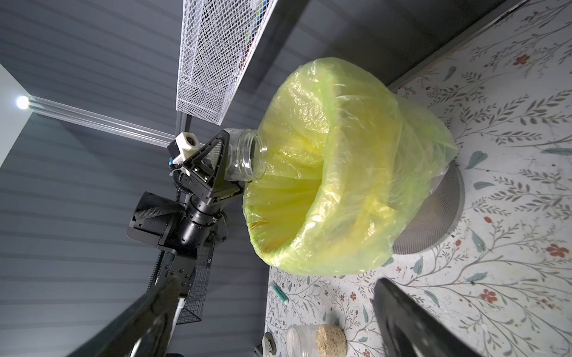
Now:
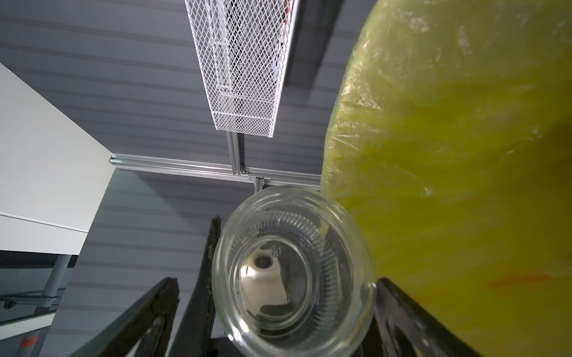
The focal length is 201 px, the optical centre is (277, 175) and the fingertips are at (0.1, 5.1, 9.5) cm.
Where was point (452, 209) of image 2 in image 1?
[307, 186]
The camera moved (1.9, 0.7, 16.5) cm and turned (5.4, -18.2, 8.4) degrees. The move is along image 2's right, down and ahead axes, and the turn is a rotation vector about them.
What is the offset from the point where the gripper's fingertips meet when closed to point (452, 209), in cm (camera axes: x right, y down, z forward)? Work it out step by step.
Match in image 1: (307, 186)
Lens distortion: small
With the camera's turn undone = (307, 186) rotated by (-5.4, 18.2, -8.4) degrees = (382, 197)
Disparity in x = 382 - 452 = -70 px
Pixels from centre = 382 - 277 = 105 px
Depth = (focal length · move right - pixels from centre · move ahead) / disparity = (201 · 1.9 - 105 · 16.5) / (-70) = (381.9 - 1732.5) / (-70) = -1350.6 / (-70) = 19.3 cm
Right of the camera ≈ 17.0 cm
Down from the camera ≈ 3.1 cm
Offset = (right, down, depth) - fingertips = (17.0, 3.1, 19.3) - (0.1, 5.1, 9.5) = (16.9, -2.0, 9.8) cm
Would the fingertips close on that exact spot? no
